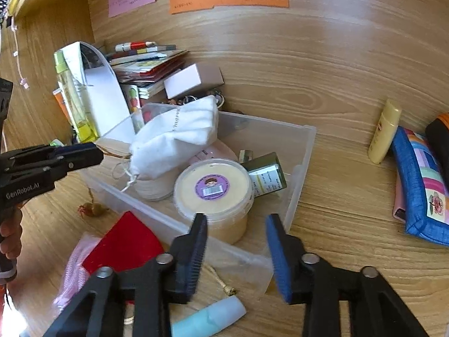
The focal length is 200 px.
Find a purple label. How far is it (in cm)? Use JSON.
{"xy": [214, 191], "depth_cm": 16.6}
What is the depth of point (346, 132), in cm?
31.2
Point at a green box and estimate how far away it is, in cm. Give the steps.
Pixel: (267, 175)
Edge pixels: (258, 157), (269, 193)
Size in the image = √((269 − 258)² + (193 − 157)²) = 38 px
Physical size ≈ 3.9 cm
Depth = focal length × physical size / size in the image = 200 × 3.9 / 38 = 20.5 cm
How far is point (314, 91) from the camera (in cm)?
29.2
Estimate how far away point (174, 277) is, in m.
0.07
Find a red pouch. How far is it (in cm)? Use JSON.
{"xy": [123, 244], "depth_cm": 15.8}
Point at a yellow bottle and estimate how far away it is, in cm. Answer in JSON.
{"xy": [384, 135], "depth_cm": 23.7}
